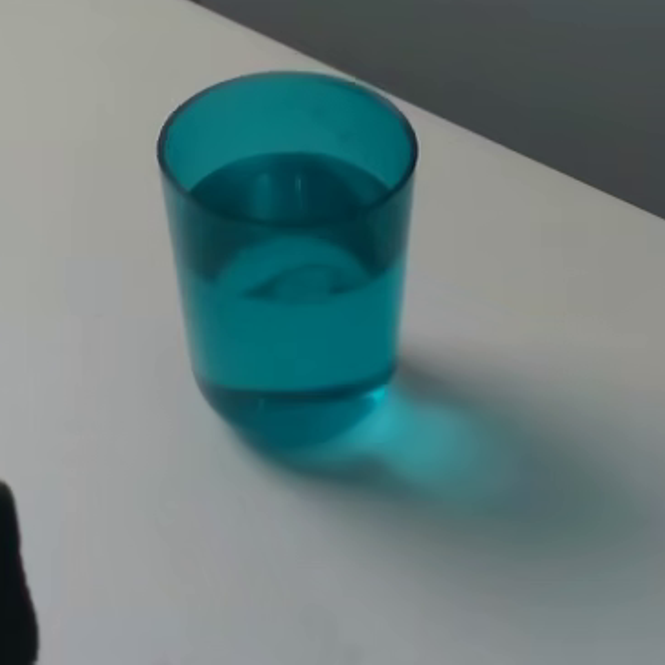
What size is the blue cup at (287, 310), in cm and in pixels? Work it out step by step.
Real span ≈ 11.2 cm
Endpoints: (287, 71), (287, 445)
Apparent span = 445 − 71 = 374 px
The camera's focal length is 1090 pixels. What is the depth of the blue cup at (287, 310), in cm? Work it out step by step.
Depth = focal length × real span ÷ apparent span = 1090 × 11.2 ÷ 374 = 32.6 cm
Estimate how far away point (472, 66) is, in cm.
64.4
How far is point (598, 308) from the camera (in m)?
0.394
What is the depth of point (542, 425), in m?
0.353
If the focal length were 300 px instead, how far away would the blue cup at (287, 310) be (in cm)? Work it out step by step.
Depth = focal length × real span ÷ apparent span = 300 × 11.2 ÷ 374 = 9.0 cm
